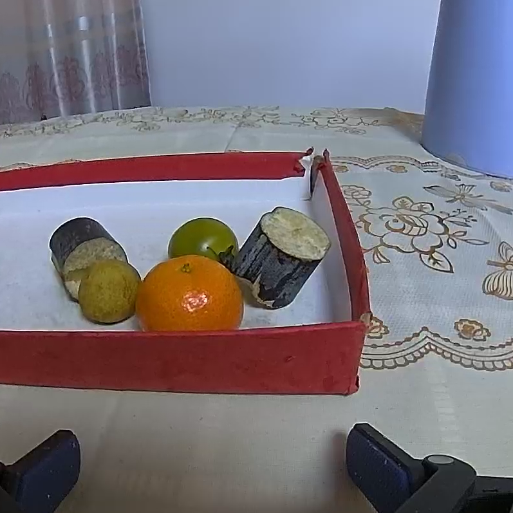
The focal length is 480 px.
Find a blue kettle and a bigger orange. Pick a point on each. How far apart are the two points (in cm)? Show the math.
Blue kettle: pixel (499, 115), depth ≈ 36.1 cm
Bigger orange: pixel (187, 292), depth ≈ 18.7 cm
Gap in the image plane ≈ 32.9 cm
Depth gap = 36.1 - 18.7 = 17.4 cm
Straight-line distance = √(gap in the image plane² + depth gap²) = √(32.9² + 17.4²) = 37.2 cm
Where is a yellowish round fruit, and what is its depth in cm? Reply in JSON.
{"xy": [109, 286], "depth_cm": 20.8}
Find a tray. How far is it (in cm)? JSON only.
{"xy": [12, 301], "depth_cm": 24.2}
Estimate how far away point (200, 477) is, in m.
0.153
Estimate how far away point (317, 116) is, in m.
0.551
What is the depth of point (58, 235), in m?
0.235
